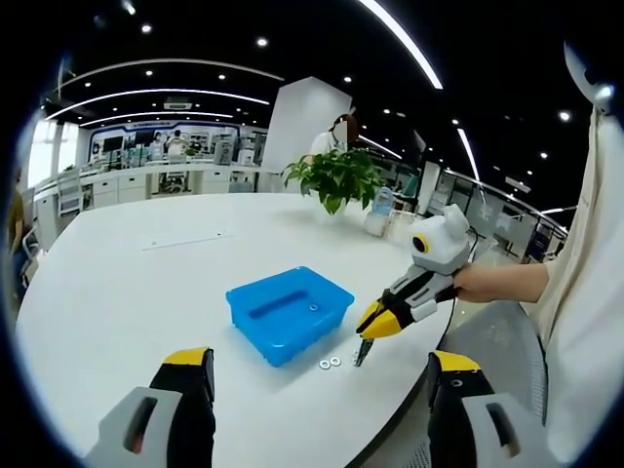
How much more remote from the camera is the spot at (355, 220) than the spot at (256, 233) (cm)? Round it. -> 40 cm
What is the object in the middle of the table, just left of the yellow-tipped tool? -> It is a blue plastic bin.
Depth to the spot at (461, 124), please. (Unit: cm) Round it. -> 254 cm
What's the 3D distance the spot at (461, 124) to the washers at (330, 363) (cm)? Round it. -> 417 cm
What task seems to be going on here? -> Picking up small metal rings with a hand-held gripper.
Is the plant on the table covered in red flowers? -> No, only green leaves.
